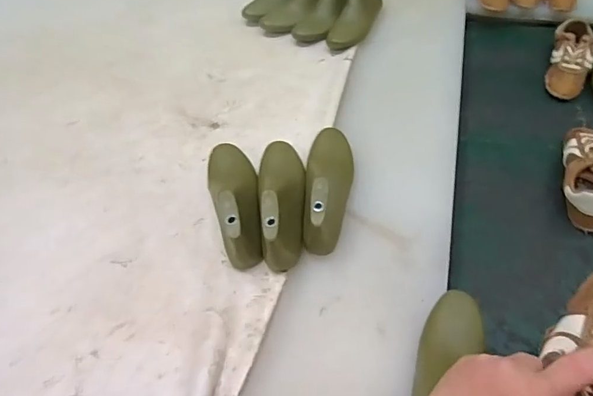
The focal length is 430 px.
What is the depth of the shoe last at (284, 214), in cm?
65.4
